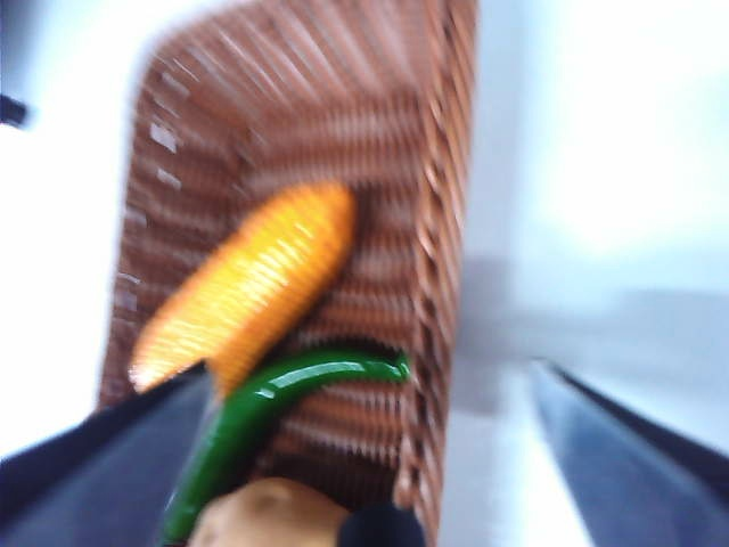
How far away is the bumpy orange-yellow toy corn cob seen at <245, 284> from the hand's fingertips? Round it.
11 centimeters
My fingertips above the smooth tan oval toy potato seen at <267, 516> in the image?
yes
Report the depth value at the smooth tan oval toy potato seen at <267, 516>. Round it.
6 centimeters
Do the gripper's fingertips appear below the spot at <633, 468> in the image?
no
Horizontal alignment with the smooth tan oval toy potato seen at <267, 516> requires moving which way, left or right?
left
